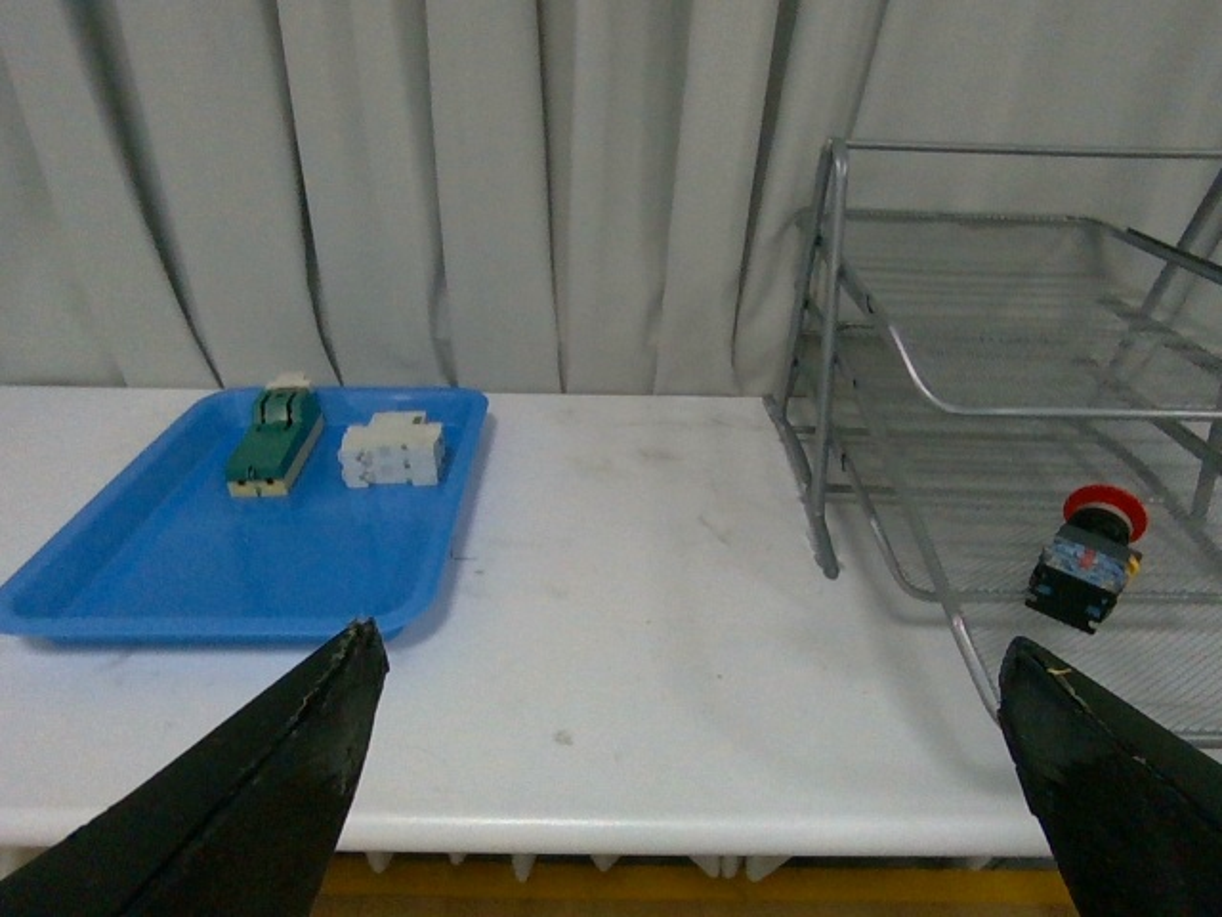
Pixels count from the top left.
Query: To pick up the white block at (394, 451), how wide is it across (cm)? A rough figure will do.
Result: approximately 8cm
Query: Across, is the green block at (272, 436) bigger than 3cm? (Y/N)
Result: Y
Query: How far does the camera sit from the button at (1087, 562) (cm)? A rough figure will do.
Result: approximately 35cm
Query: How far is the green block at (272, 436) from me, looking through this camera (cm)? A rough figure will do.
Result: approximately 63cm
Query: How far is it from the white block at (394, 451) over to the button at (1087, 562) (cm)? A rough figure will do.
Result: approximately 47cm
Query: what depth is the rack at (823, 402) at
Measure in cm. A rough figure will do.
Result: approximately 56cm
